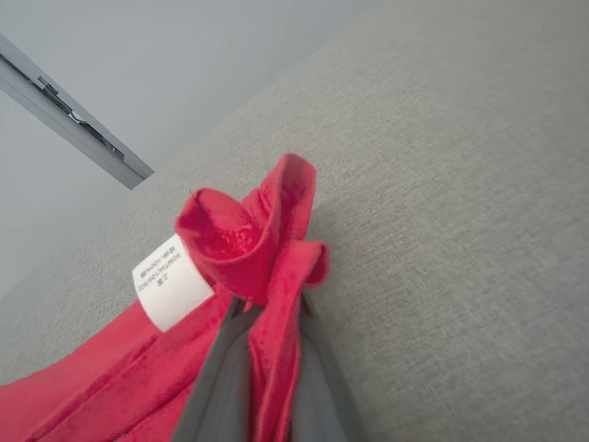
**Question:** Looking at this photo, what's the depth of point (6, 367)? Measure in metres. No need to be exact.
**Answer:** It's roughly 0.23 metres from the lens.

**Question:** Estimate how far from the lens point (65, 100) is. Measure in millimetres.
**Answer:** Its depth is about 506 millimetres.

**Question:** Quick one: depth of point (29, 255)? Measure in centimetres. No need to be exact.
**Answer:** It's about 68 centimetres away.

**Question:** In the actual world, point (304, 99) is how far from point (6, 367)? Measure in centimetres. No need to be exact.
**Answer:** I get 35 centimetres.

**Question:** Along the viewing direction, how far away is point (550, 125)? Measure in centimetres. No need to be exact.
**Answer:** Roughly 14 centimetres from the viewpoint.

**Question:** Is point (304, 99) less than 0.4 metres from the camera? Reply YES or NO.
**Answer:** YES

